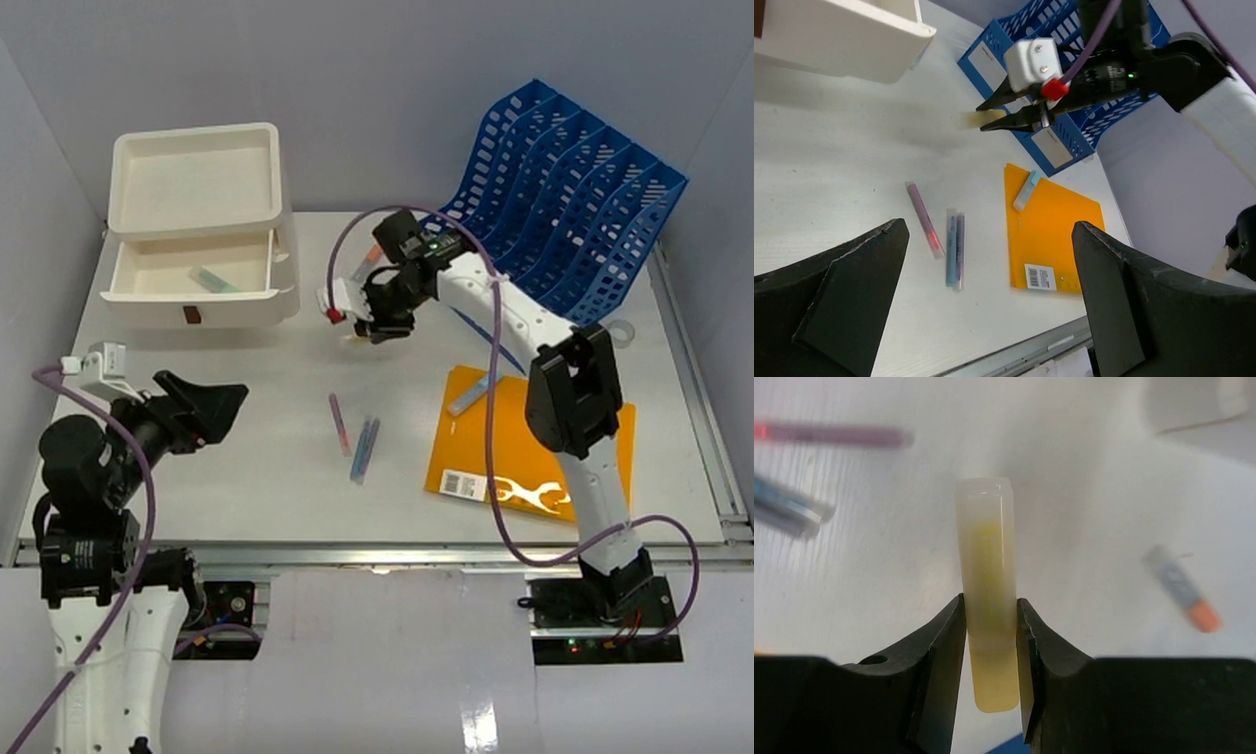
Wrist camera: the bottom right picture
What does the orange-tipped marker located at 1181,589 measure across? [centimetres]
My estimate is 2.6 centimetres.
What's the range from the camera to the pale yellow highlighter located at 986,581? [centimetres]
Approximately 12.6 centimetres.
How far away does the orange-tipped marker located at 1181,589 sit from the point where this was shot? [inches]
Estimated at 12.3 inches.
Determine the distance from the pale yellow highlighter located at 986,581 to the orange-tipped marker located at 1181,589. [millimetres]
About 266 millimetres, straight-line.
